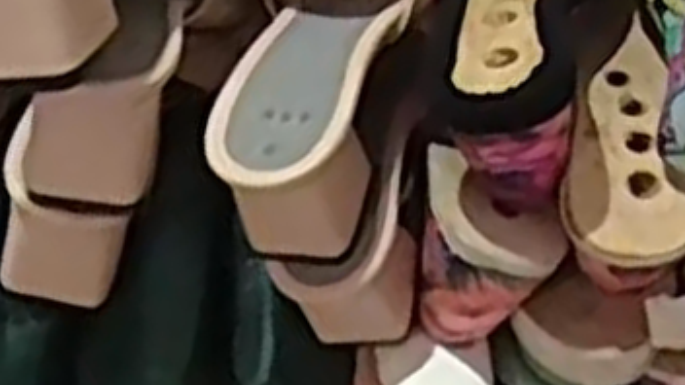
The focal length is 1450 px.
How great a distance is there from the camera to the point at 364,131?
61.7cm

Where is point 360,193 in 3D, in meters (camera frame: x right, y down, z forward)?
(0.008, 0.000, 0.606)

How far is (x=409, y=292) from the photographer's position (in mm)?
648

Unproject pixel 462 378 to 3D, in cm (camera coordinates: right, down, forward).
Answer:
(5.3, 8.2, 63.9)

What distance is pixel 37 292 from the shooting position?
2.004 ft

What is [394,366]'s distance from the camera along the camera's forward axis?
0.65m

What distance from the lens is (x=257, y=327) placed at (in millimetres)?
636

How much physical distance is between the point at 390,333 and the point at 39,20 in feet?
0.75

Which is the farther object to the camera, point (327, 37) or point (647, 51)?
point (647, 51)

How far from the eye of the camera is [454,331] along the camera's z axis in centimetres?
64.5

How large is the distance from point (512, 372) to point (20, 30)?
288 millimetres

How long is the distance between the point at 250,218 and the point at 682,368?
0.20 metres

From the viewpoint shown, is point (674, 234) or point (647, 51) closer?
point (674, 234)

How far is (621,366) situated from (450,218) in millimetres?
100

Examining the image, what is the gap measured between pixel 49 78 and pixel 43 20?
0.071 ft

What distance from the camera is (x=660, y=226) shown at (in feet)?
1.92

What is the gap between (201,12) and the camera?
0.64m

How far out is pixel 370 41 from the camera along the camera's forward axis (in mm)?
607

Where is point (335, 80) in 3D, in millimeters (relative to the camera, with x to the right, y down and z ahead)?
(-3, -45, 586)

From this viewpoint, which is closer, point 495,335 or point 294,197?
point 294,197

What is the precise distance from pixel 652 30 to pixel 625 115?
0.203 feet
